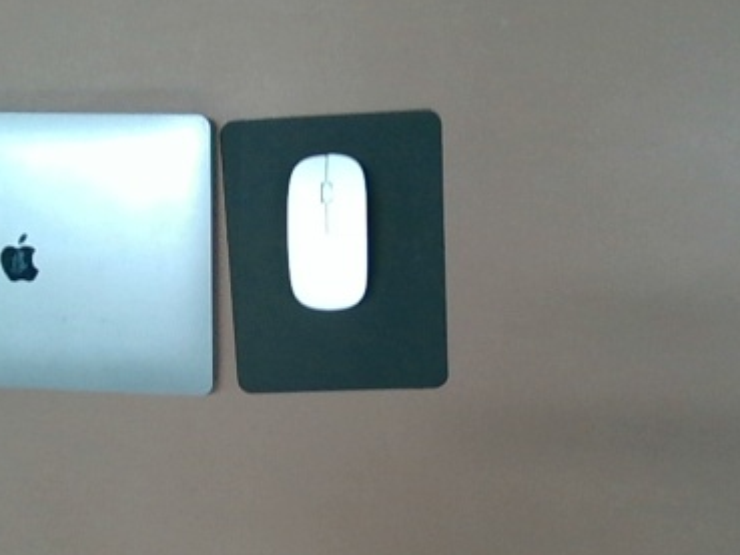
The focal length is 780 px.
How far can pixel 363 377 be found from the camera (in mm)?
600

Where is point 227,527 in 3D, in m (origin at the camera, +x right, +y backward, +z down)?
(-0.116, -0.616, 0.204)

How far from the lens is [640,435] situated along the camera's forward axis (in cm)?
59.6

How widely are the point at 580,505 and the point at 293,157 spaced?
350mm

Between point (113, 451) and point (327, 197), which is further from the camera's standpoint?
point (113, 451)

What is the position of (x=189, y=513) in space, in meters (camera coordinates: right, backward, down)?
(-0.147, -0.616, 0.193)

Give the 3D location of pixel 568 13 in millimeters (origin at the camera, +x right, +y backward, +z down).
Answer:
(140, -570, -186)

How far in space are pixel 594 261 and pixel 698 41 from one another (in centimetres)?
16.9

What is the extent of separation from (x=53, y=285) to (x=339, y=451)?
25.8 centimetres

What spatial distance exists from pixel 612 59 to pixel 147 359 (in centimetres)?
41.0

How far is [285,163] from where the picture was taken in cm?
58.6

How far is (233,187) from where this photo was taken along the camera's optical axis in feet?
1.933

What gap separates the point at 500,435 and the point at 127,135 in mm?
363

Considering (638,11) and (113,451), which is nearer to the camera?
(638,11)

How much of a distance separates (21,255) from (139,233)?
3.79 inches

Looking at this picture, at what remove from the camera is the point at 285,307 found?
59.7cm

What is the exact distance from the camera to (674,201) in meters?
0.579

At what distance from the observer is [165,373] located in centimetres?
59.9

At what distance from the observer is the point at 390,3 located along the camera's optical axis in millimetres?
574

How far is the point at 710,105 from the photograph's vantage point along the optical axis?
1.878 ft
